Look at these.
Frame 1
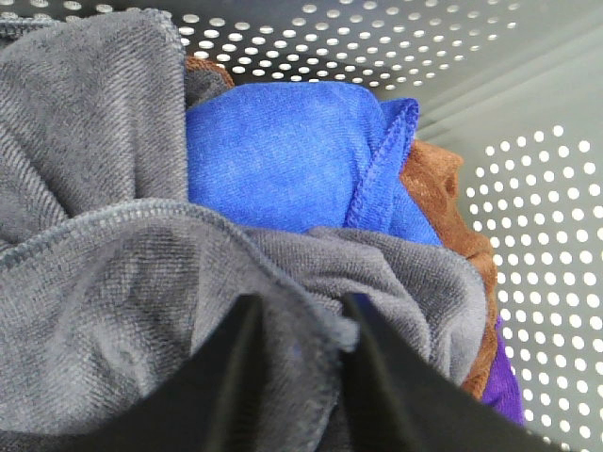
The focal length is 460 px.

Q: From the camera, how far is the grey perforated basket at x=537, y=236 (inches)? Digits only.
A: 9.5
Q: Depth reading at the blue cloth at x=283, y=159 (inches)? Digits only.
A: 7.4
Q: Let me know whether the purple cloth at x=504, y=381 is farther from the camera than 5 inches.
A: yes
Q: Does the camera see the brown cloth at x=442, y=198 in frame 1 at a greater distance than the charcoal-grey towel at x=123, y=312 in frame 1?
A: yes
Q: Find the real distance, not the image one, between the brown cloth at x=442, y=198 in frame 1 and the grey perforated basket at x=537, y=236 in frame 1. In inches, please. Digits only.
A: 2.2
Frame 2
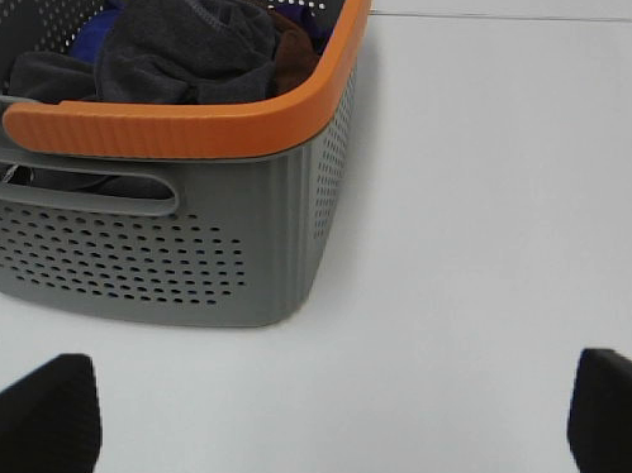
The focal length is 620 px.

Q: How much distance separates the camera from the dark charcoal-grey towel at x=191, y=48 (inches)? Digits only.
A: 17.5
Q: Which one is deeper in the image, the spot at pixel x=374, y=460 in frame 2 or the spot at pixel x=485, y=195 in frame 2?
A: spot at pixel x=485, y=195 in frame 2
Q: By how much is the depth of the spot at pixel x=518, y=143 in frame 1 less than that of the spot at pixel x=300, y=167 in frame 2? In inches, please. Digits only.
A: 2.7
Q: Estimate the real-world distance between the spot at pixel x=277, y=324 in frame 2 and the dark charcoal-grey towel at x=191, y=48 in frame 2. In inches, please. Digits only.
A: 8.0
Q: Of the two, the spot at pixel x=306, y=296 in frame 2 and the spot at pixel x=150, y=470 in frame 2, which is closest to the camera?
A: spot at pixel x=150, y=470 in frame 2
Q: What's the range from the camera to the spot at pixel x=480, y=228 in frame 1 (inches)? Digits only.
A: 10.7
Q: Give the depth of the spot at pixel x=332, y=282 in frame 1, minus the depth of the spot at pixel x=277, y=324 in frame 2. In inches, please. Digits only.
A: -10.3
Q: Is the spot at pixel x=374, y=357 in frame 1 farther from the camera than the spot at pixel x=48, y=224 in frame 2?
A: no
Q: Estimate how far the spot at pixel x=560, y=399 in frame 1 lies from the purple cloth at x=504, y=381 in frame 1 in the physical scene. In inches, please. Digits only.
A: 1.0
